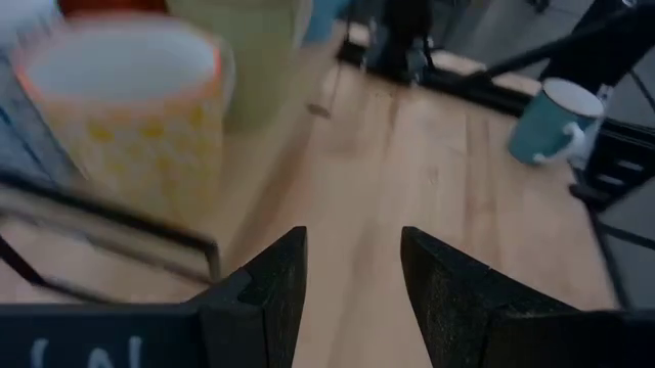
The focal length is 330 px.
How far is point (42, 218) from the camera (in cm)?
20.8
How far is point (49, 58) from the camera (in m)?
0.151
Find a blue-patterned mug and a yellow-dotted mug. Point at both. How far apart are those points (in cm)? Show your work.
Blue-patterned mug: at (565, 108), depth ≈ 48.5 cm
Yellow-dotted mug: at (128, 82), depth ≈ 19.0 cm
Difference in the image plane ≈ 46.9 cm
Depth difference = 48.5 - 19.0 = 29.5 cm
Straight-line distance = sqrt(difference in the image plane^2 + depth difference^2) = sqrt(46.9^2 + 29.5^2) = 55.4 cm
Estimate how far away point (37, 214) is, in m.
0.204
